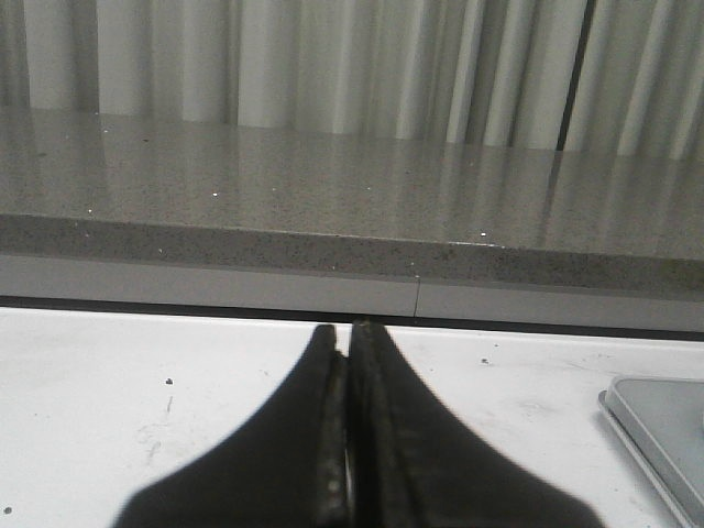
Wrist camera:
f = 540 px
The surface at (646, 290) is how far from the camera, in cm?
About 55.1cm
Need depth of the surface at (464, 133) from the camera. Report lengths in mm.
About 1008mm
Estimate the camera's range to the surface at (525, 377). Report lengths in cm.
About 48.7cm
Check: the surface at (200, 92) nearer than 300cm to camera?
Yep
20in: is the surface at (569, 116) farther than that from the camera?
Yep
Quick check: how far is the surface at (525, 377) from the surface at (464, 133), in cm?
About 61.4cm
